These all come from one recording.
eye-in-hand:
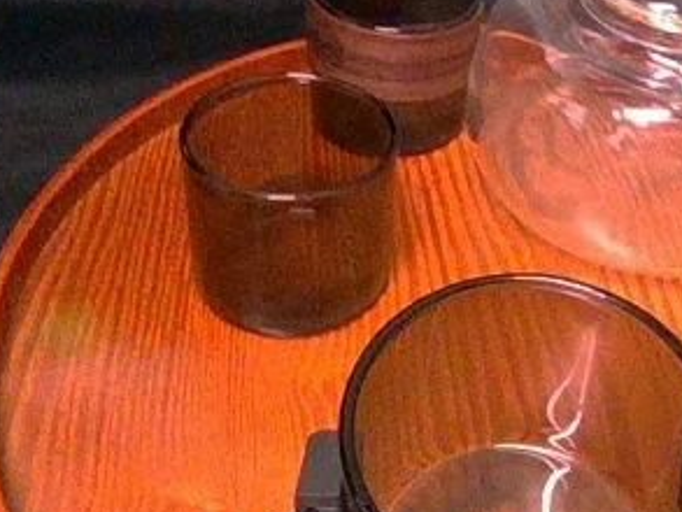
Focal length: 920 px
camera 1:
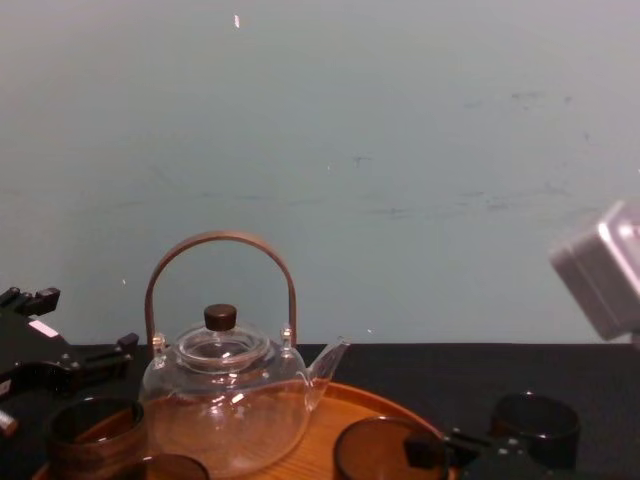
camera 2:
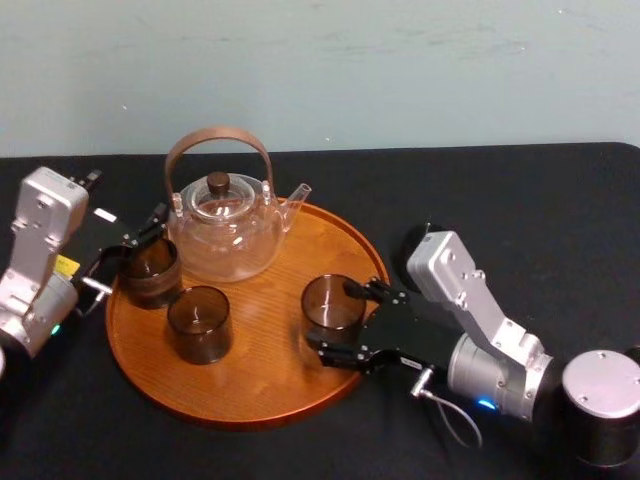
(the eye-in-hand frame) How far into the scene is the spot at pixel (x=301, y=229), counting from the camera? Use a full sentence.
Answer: Measured from the camera, the spot at pixel (x=301, y=229) is 10.8 inches away.
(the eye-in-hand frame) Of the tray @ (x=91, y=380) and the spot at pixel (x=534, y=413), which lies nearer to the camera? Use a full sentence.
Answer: Looking at the tray @ (x=91, y=380) and the spot at pixel (x=534, y=413), the camera sits closer to the spot at pixel (x=534, y=413).
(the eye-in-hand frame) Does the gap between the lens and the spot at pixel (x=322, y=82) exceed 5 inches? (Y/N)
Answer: Y.
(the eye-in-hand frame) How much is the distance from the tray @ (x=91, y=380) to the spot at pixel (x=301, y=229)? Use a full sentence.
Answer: A straight line from the tray @ (x=91, y=380) to the spot at pixel (x=301, y=229) would be 3.1 inches long.
